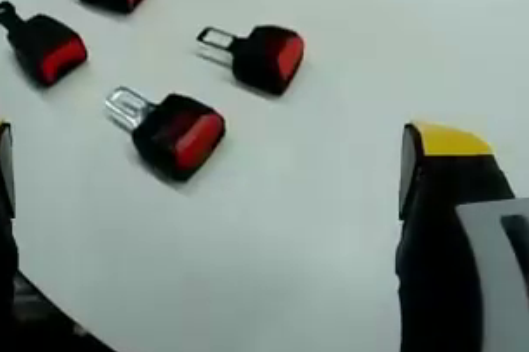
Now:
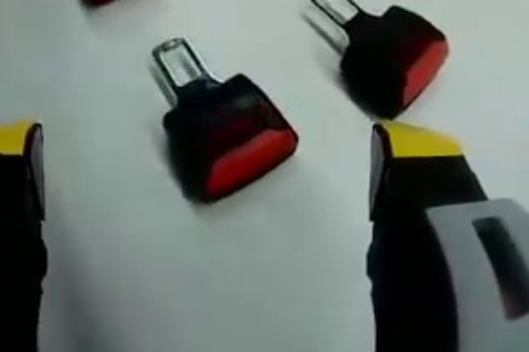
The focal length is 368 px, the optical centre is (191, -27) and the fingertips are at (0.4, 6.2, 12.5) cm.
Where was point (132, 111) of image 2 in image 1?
[102, 149]
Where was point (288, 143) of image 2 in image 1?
[219, 122]
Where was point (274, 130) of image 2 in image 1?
[207, 116]
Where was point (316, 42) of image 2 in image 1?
[210, 66]
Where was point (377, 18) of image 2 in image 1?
[247, 38]
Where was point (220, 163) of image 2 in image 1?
[181, 148]
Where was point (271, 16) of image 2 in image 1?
[174, 59]
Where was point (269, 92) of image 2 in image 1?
[194, 97]
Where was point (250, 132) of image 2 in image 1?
[192, 123]
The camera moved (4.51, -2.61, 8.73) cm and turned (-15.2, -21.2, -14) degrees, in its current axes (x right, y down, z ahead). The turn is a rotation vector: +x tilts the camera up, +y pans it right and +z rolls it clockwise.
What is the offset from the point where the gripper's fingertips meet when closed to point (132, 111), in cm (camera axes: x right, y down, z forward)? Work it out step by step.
Same point in image 1: (102, 149)
Lens distortion: too large to triangulate
Depth by eye ≈ 19.2 cm
Right of the camera ≈ -3.3 cm
Down from the camera ≈ 7.7 cm
Offset = (right, down, depth) - fingertips = (-3.3, 7.7, 19.2) - (0.4, 6.2, 12.5) = (-3.7, 1.5, 6.7) cm
Would the fingertips close on that exact spot? no
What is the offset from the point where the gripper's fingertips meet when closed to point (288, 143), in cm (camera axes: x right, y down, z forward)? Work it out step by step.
Same point in image 1: (219, 122)
Lens distortion: large, but it mostly cancels out here
With the camera's turn undone = (219, 122) rotated by (15.2, 21.2, 14) degrees = (331, 44)
Parallax in y = 44 - 143 = -99 px
Pixels from centre = 44 - (-27) = 71 px
Depth = (focal length · move down - pixels from centre · move ahead) / parallax = (368 · (-2.61) - 71 · 8.73) / (-99) = (-960.48 - 619.83) / (-99) = -1580.31 / (-99) = 16.0 cm
Right of the camera ≈ 4.7 cm
Down from the camera ≈ 8.2 cm
Offset = (right, down, depth) - fingertips = (4.7, 8.2, 16.0) - (0.4, 6.2, 12.5) = (4.3, 2.0, 3.5) cm
Would the fingertips close on that exact spot? no
